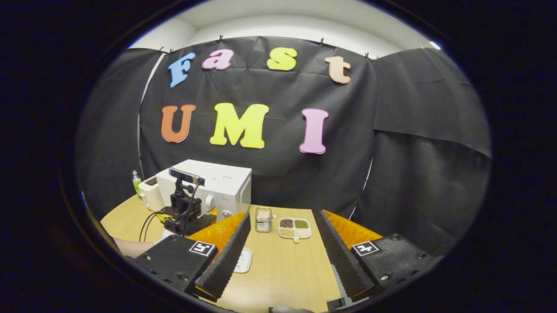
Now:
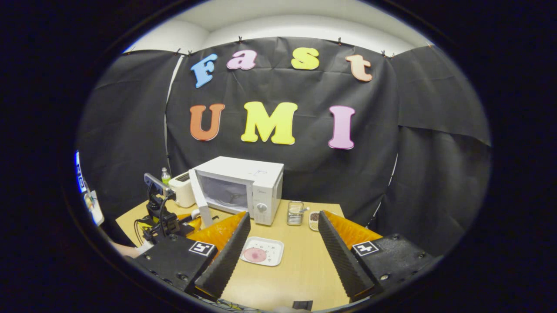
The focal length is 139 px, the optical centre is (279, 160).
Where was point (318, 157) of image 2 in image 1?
[289, 161]
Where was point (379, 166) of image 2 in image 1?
[353, 171]
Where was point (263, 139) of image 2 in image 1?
[232, 142]
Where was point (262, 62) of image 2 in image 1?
[237, 62]
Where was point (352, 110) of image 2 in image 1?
[326, 113]
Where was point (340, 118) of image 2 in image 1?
[312, 121]
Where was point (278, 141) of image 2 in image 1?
[247, 145]
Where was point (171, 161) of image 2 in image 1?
[143, 163]
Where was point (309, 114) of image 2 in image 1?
[280, 116]
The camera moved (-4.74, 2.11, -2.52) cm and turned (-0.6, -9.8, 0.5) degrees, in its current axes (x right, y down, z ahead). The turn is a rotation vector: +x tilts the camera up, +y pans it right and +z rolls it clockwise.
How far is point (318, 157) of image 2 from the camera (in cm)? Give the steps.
Same point in image 1: (289, 161)
Lens distortion: small
Without the rotation = (289, 161) rotated by (0.6, 9.8, -0.5) degrees = (313, 159)
Shift in x = 313 − 318 = -5 px, too small to triangulate
Depth by eye ≈ 84.6 cm
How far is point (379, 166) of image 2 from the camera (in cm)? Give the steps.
Same point in image 1: (353, 171)
Lens distortion: too large to triangulate
Depth by eye ≈ 77.3 cm
